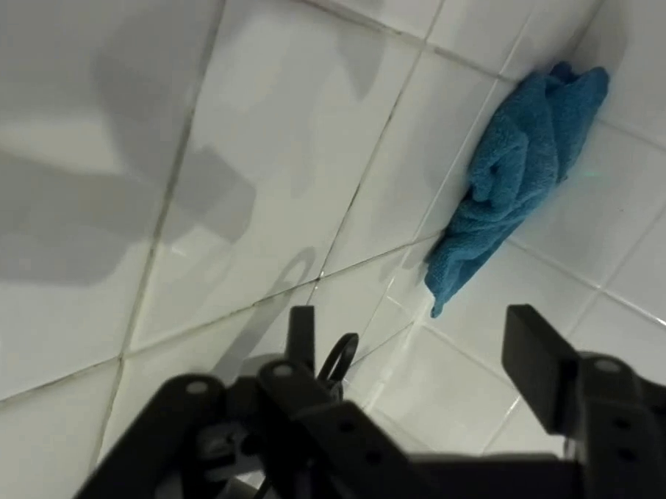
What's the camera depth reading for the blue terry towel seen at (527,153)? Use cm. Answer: 35.1 cm.
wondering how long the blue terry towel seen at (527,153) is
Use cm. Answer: 18.7 cm.
